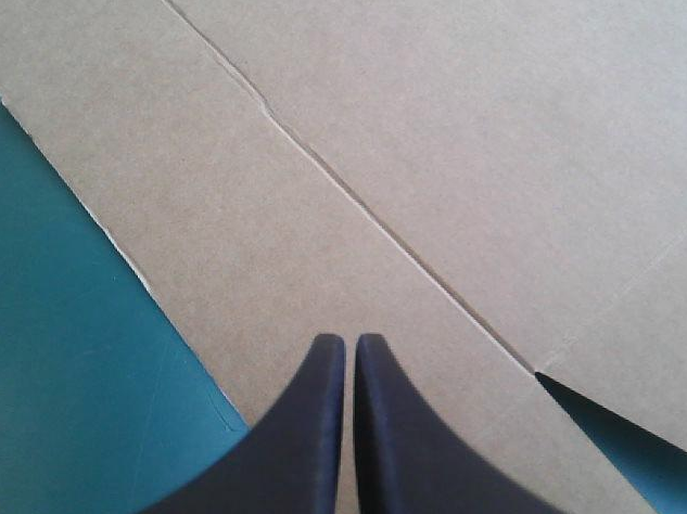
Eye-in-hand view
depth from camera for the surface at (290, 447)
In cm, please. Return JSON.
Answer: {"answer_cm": 7.6}
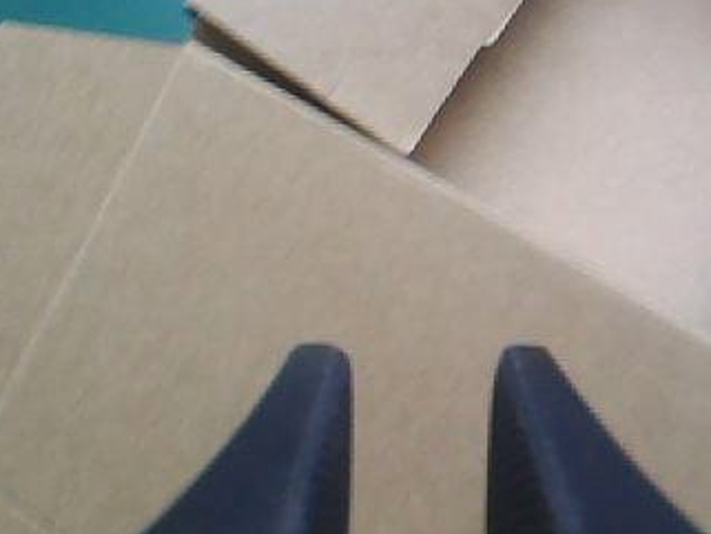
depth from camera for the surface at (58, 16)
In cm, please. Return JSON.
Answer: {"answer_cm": 52.3}
